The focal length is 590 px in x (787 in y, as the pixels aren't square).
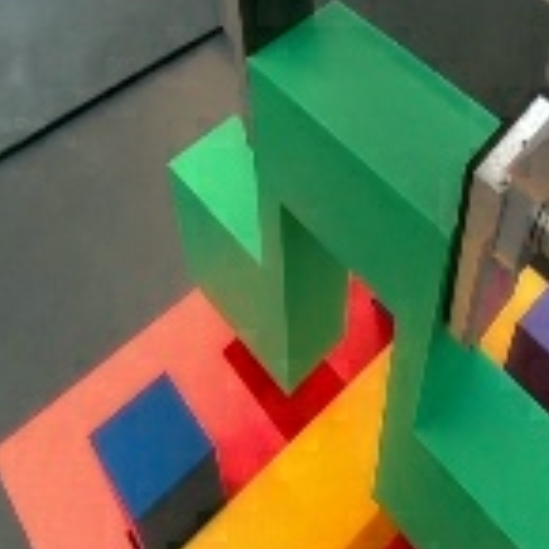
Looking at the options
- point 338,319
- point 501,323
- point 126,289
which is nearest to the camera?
point 338,319

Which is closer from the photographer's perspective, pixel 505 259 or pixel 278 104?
pixel 505 259

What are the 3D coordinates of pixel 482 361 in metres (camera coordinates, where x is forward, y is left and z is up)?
(0.163, -0.060, -0.019)

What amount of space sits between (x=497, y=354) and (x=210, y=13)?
367 millimetres

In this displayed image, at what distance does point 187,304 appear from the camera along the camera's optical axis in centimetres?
29.6

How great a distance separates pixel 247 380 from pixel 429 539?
149 millimetres

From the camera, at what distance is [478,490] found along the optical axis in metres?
0.144

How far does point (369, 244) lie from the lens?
0.445 ft

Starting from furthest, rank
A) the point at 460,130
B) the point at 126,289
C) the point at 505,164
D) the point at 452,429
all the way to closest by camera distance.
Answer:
the point at 126,289, the point at 452,429, the point at 460,130, the point at 505,164

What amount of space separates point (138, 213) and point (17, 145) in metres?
0.114

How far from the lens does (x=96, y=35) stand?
0.477 meters

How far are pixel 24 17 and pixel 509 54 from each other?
1.122ft

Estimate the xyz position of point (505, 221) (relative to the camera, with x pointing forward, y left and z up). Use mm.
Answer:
(104, -42, 7)

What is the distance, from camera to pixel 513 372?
0.721 ft

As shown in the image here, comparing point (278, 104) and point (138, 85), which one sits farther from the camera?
point (138, 85)

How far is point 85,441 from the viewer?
0.853 feet

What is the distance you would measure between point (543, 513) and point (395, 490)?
0.048 m

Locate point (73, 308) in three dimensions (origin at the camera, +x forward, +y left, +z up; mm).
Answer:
(372, 120, -16)

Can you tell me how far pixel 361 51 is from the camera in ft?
0.476

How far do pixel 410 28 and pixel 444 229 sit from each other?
0.315 meters

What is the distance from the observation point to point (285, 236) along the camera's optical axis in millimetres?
171

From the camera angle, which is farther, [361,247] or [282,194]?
[282,194]

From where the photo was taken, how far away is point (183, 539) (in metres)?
0.207
